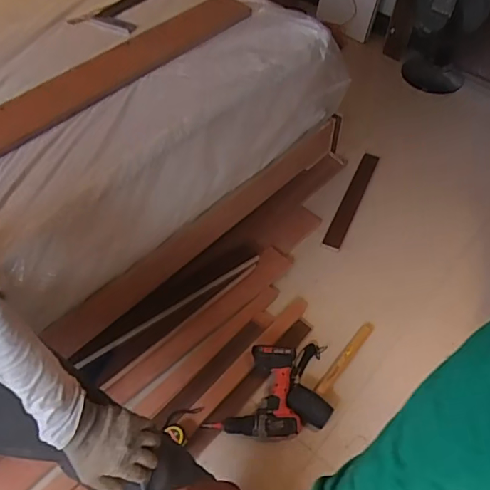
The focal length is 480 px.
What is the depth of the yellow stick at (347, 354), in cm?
134.9
